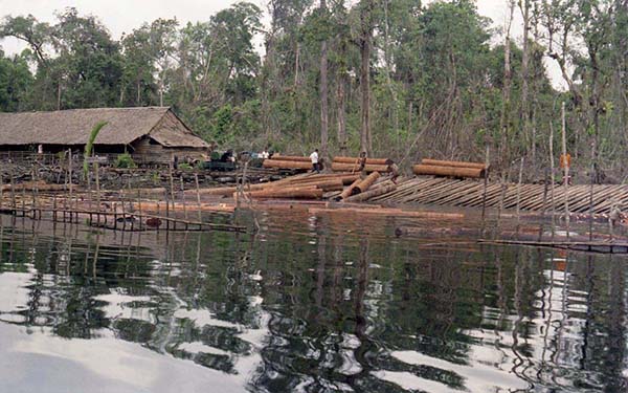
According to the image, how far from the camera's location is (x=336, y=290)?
31.9ft

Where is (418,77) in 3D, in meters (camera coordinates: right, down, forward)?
(5.81, -6.66, 46.41)

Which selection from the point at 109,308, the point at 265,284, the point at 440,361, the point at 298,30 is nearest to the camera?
the point at 440,361

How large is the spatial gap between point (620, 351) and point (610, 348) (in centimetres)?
12

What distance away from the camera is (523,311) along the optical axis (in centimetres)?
891

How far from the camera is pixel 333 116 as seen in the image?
158ft

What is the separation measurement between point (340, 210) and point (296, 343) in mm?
18043

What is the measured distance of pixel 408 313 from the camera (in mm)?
8484

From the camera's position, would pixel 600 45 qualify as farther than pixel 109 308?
Yes

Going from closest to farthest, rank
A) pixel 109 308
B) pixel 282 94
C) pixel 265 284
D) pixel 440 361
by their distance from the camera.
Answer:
1. pixel 440 361
2. pixel 109 308
3. pixel 265 284
4. pixel 282 94

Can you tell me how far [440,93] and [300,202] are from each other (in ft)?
49.8

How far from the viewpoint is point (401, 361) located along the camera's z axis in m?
6.53

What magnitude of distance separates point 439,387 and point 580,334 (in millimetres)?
2524

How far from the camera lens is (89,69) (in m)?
52.5

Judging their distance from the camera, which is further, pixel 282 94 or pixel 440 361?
pixel 282 94

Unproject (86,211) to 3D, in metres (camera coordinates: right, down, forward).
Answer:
(-4.71, 0.30, 17.22)

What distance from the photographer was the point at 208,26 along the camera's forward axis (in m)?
58.9

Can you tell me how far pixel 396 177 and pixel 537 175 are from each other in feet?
16.9

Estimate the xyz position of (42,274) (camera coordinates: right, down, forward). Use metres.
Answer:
(-3.43, 0.98, 10.51)

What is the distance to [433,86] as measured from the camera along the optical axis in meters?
42.9

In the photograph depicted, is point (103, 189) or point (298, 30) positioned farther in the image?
point (298, 30)

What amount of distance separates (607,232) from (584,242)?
5.36 meters

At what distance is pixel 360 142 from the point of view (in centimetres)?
3850
